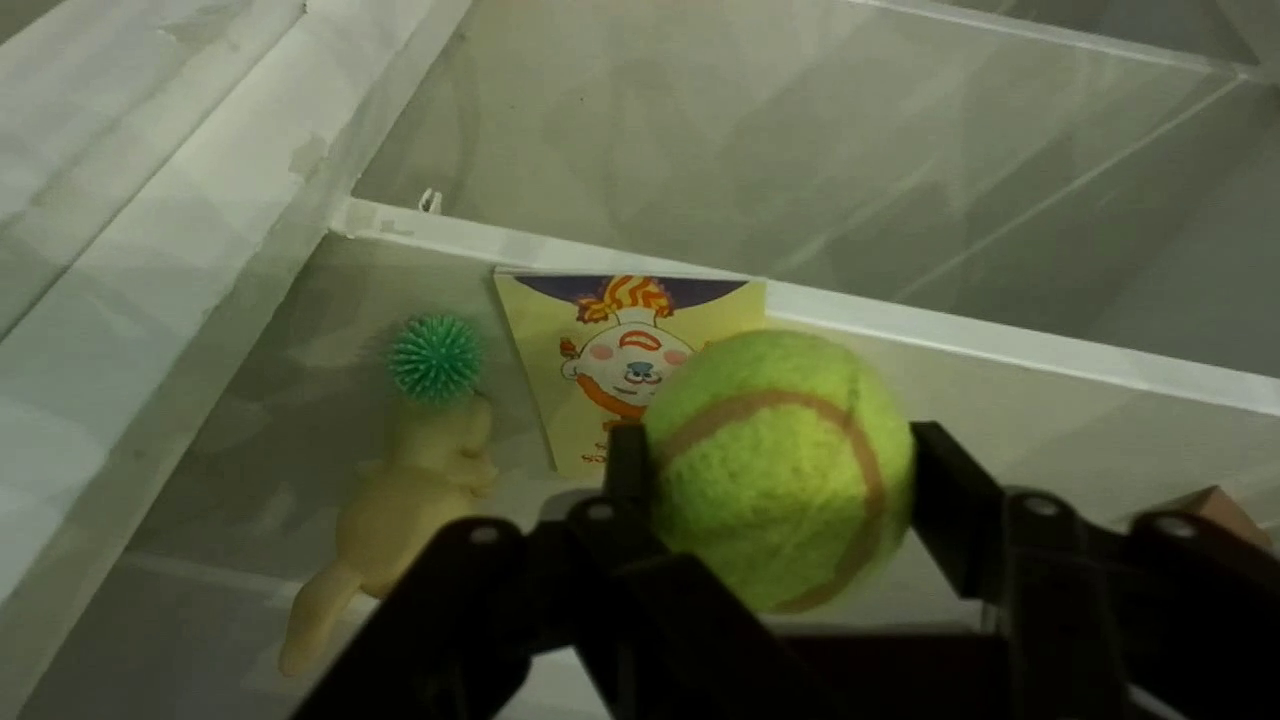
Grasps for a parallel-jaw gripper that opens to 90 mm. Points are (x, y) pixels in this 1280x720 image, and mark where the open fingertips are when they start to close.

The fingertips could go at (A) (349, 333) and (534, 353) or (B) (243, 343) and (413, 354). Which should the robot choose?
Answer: A

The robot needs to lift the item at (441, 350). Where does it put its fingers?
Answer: [[381, 338], [503, 353]]

